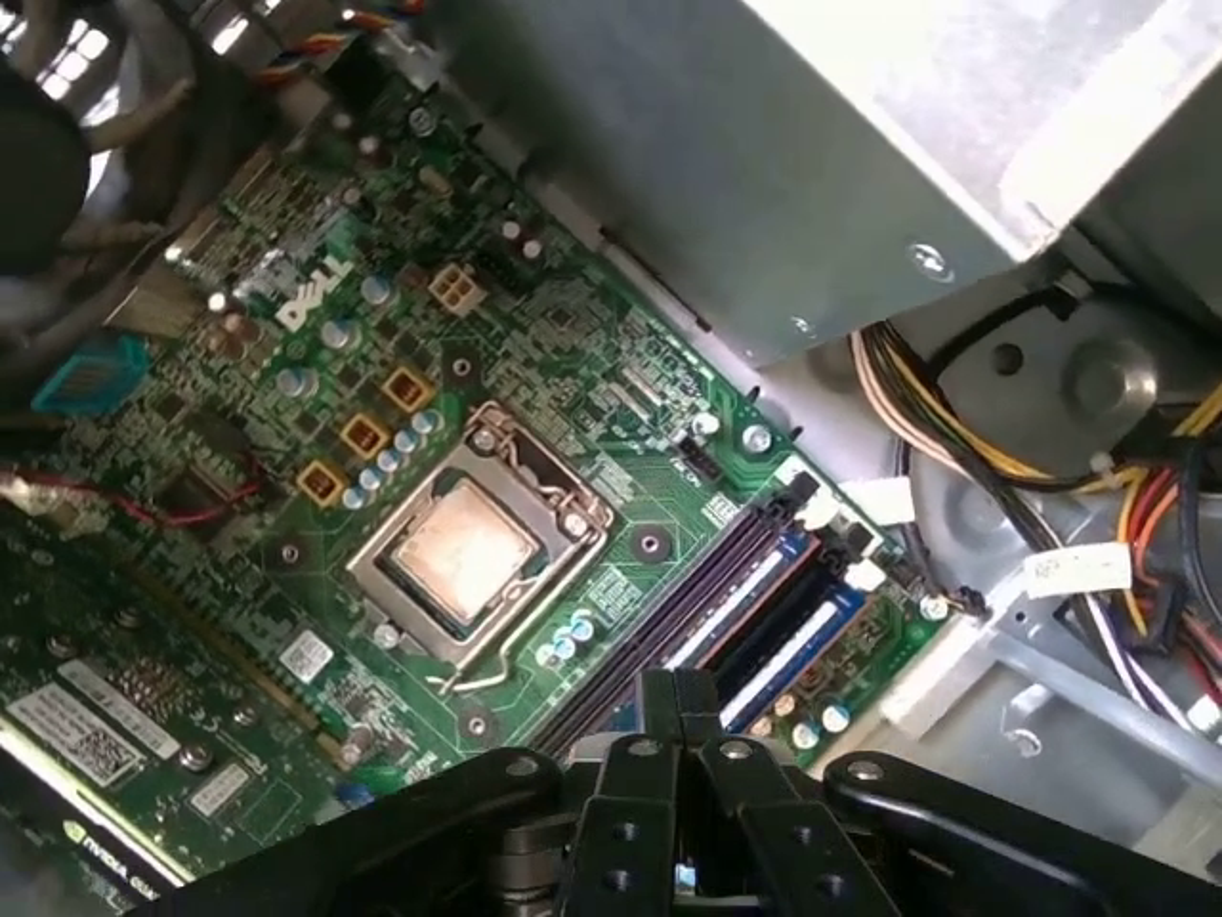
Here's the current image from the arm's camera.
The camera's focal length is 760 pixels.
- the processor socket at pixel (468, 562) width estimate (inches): 3
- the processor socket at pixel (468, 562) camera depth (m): 0.22
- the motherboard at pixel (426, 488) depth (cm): 22
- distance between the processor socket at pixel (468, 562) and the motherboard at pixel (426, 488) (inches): 1
